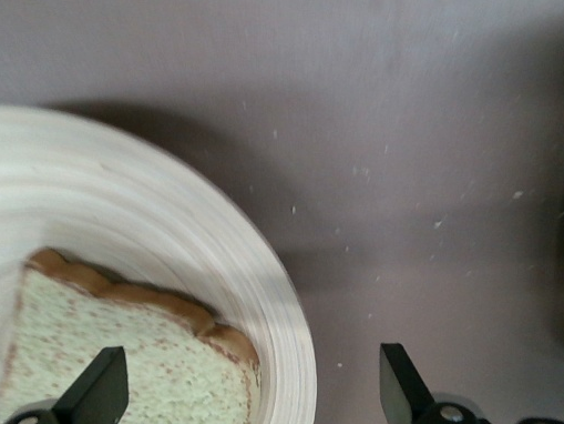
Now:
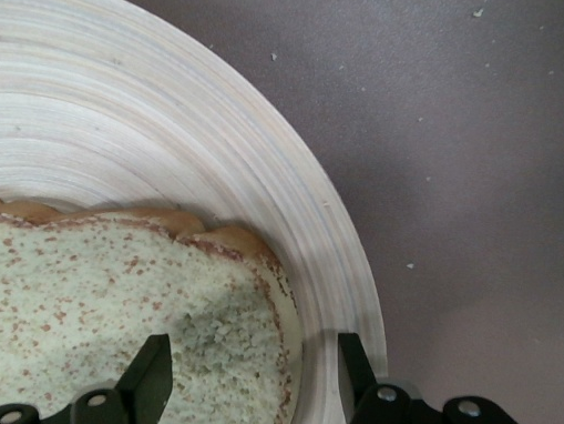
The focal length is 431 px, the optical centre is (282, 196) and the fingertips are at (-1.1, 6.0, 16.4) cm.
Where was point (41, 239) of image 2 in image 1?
[97, 306]
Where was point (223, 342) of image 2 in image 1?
[208, 405]
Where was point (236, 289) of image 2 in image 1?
[228, 378]
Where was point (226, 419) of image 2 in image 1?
out of view
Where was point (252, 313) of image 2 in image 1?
[234, 395]
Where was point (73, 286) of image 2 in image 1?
[111, 342]
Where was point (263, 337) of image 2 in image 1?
[236, 410]
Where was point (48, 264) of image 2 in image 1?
[96, 323]
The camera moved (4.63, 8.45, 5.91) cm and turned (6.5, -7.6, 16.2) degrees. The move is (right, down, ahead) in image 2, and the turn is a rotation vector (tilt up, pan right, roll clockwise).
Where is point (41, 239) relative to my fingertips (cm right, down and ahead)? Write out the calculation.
Match in image 1: (97, 306)
Lens distortion: small
Corrected for the turn = (97, 306) rotated by (-6.5, 7.6, -16.2) degrees = (199, 394)
Parallax in x = 199 - 41 = 158 px
Pixels from centre = 199 - 282 = -83 px
Depth = (focal length · move right - pixels from centre · move ahead) / parallax = (431 · 4.63 - (-83) · 5.91) / 158 = (1995.53 - (-490.53)) / 158 = 2486.06 / 158 = 15.7 cm
Right of the camera = (x - centre x) · depth / focal length = (41 - 282) · 15.7 / 431 = -8.8 cm
Down from the camera = (y - centre y) · depth / focal length = (239 - 196) · 15.7 / 431 = 1.6 cm
From the fingertips = (right, down, depth) - fingertips = (-8.8, 1.6, 15.7) - (-1.1, 6.0, 16.4) = (-7.7, -4.4, -0.7) cm
If I closed now, would that point be between the fingertips? no
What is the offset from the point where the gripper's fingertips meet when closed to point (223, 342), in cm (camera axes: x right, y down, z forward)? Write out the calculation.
Match in image 1: (208, 405)
Lens distortion: small
Corrected for the turn = (208, 405) rotated by (-6.5, 7.6, -16.2) degrees = (334, 473)
Parallax in y = 473 - 342 = 131 px
Pixels from centre = 473 - 196 = 277 px
Depth = (focal length · move down - pixels from centre · move ahead) / parallax = (431 · 8.45 - 277 · 5.91) / 131 = (3641.95 - 1637.07) / 131 = 2004.88 / 131 = 15.3 cm
Right of the camera = (x - centre x) · depth / focal length = (223 - 282) · 15.3 / 431 = -2.1 cm
Down from the camera = (y - centre y) · depth / focal length = (342 - 196) · 15.3 / 431 = 5.2 cm
From the fingertips = (right, down, depth) - fingertips = (-2.1, 5.2, 15.3) - (-1.1, 6.0, 16.4) = (-1.0, -0.8, -1.1) cm
If I closed now, would that point be between the fingertips? yes
